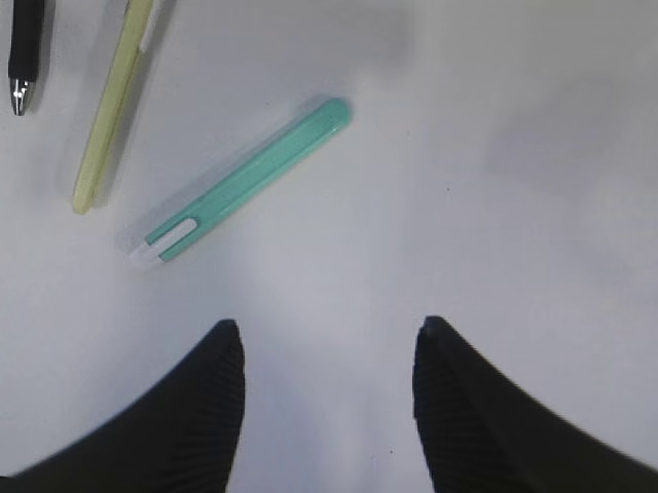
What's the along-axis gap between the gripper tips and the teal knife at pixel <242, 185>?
It's 0.134m.
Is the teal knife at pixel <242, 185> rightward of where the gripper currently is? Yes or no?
no
